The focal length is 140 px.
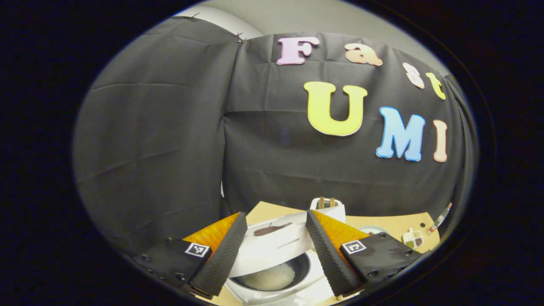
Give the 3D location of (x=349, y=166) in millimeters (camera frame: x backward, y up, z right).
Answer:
(-528, -61, 338)

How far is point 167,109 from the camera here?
45.1cm

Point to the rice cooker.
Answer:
(276, 272)

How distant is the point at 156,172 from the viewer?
18.02 inches

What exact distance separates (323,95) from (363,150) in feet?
1.05

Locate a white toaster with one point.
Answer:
[327, 204]

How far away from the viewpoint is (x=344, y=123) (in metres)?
0.50

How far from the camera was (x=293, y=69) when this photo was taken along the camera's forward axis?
514 mm

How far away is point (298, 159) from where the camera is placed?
0.60 meters

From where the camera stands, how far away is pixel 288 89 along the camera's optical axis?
54.6 cm

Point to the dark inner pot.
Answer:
(293, 265)

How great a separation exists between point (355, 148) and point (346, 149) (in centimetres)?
4.6

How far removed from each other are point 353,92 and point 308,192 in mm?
564

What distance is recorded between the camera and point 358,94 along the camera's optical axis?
44.4 cm

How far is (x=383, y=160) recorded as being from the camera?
459mm

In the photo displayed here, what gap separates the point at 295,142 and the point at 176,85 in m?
0.65

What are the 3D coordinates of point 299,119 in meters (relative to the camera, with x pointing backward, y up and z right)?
(-0.560, 0.171, 0.117)
